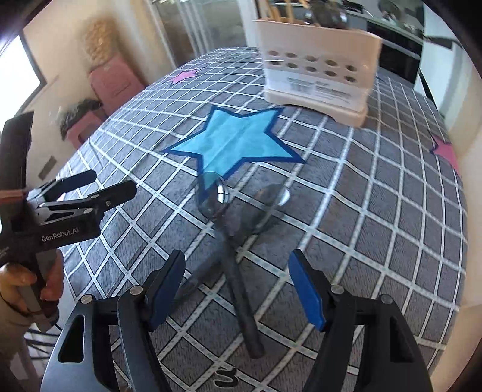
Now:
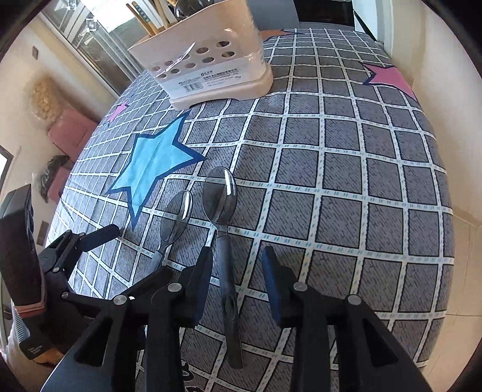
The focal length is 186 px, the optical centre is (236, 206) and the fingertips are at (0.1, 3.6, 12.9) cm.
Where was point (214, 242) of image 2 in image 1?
[308, 247]
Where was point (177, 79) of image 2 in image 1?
[289, 74]
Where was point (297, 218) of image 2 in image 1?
[379, 245]
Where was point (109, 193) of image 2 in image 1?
[168, 152]
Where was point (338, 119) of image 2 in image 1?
[412, 175]
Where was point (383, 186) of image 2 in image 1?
[432, 240]
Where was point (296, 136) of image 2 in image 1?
[383, 176]
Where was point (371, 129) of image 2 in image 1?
[431, 193]
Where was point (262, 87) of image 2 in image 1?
[359, 120]
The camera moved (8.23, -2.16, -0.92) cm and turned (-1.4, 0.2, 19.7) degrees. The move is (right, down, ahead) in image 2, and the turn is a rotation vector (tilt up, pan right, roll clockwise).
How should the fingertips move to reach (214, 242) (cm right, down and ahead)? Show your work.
In image 1: (308, 247)
Lens distortion: small
Without the rotation = (308, 247) rotated by (1.4, -0.2, -19.7) degrees = (316, 216)
Parallax in x = 316 − 214 = 102 px
Pixels from centre = 316 − 236 = 80 px
Depth = (focal length × move right − pixels from centre × move ahead) ÷ parallax = (186 × 8.23 − 80 × (-0.92)) ÷ 102 = (1530.78 − (-73.6)) ÷ 102 = 1604.38 ÷ 102 = 15.7 cm
Right of the camera = (x − centre x) × depth ÷ focal length = (214 − 236) × 15.7 ÷ 186 = -1.9 cm
Down from the camera = (y − centre y) × depth ÷ focal length = (242 − 206) × 15.7 ÷ 186 = 3.0 cm
From the fingertips = (right, down, depth) − fingertips = (-1.9, 3.0, 15.7) − (0.1, 3.6, 12.9) = (-2.0, -0.6, 2.8) cm
Would the fingertips close on that exact spot? no
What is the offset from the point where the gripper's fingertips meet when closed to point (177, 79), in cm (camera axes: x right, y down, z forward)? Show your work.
In image 1: (289, 74)
Lens distortion: too large to triangulate
Depth by eye ≈ 19.3 cm
Right of the camera ≈ -7.6 cm
Down from the camera ≈ -16.6 cm
From the fingertips = (right, down, depth) − fingertips = (-7.6, -16.6, 19.3) − (0.1, 3.6, 12.9) = (-7.7, -20.2, 6.4) cm
Would the fingertips close on that exact spot? no
